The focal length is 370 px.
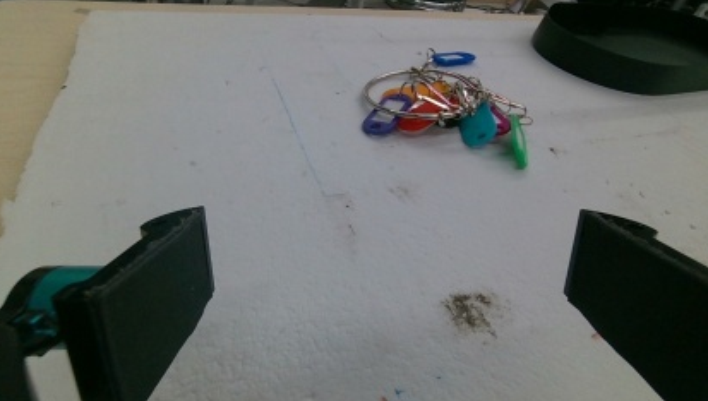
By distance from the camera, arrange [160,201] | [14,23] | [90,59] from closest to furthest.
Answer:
[160,201] → [90,59] → [14,23]

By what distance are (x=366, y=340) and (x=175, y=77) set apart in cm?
22.3

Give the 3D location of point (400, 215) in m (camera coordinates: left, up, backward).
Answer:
(-0.024, -0.008, -0.193)

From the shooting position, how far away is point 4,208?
0.162 m

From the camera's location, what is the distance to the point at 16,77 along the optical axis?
0.840 feet

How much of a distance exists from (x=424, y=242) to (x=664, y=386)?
0.116 m

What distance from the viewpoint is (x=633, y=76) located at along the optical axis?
0.343 m

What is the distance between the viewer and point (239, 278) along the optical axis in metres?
0.153

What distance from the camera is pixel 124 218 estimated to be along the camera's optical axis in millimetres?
166

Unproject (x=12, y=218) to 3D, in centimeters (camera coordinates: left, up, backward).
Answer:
(14.7, -0.8, -15.8)

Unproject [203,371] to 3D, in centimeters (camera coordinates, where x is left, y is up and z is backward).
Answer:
(5.2, -5.8, -12.6)

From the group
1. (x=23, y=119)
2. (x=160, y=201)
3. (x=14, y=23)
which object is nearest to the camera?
(x=160, y=201)

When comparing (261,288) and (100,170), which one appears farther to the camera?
(100,170)

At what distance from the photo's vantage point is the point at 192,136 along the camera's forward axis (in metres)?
0.214

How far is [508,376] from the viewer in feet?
0.458

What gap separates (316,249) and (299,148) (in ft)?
0.247

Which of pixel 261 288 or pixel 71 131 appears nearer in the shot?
pixel 261 288

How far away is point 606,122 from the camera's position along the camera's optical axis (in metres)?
0.303

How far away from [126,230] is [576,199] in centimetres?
24.3

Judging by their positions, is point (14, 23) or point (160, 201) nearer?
point (160, 201)

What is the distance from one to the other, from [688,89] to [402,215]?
1.241ft

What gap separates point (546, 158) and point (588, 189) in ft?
0.108

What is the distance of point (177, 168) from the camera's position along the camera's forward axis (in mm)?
194
